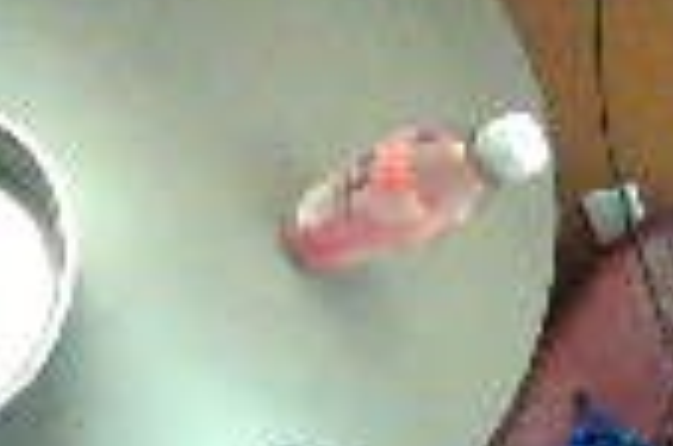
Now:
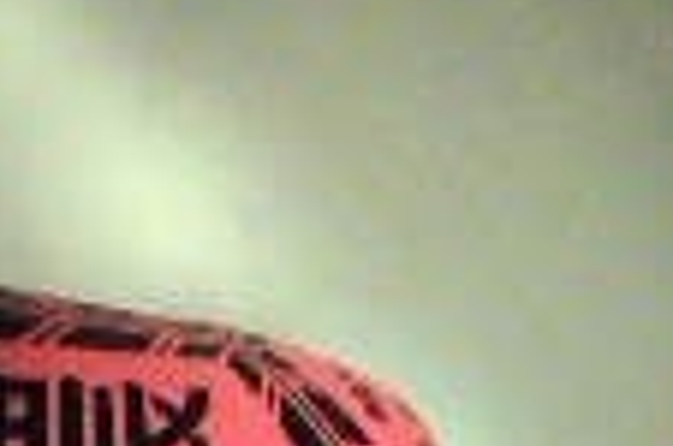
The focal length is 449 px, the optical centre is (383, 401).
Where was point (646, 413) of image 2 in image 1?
[477, 333]
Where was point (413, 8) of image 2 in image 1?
[371, 87]
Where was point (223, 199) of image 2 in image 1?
[270, 176]
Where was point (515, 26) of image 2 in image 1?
[422, 106]
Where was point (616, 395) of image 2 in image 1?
[460, 320]
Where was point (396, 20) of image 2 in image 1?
[362, 93]
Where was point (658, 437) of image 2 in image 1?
[484, 348]
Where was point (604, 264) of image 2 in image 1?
[455, 247]
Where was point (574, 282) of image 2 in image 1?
[439, 254]
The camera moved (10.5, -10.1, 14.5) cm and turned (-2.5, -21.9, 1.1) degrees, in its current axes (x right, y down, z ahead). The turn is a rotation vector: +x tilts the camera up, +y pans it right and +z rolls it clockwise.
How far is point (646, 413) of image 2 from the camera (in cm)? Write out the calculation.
Same point in image 1: (477, 333)
Lens distortion: too large to triangulate
Estimated depth ≈ 24.8 cm
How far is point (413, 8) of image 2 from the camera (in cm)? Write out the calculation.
Same point in image 1: (371, 87)
Lens distortion: too large to triangulate
Estimated depth ≈ 19.8 cm
